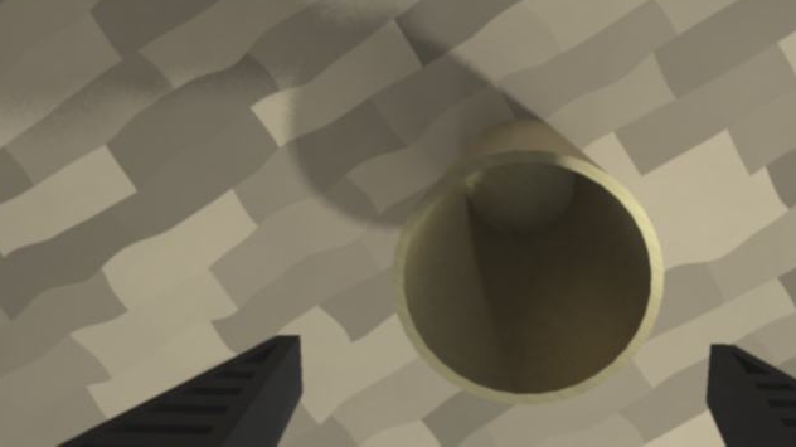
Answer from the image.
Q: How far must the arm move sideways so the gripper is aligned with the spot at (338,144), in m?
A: Looks like 0.066 m left.
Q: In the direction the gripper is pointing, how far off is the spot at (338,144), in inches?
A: 6.0 in forward.
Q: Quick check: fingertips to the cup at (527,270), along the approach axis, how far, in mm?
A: Roughly 119 mm ahead of the tips.
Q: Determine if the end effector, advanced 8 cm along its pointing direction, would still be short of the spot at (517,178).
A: Yes
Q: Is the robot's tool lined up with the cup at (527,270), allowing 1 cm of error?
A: No
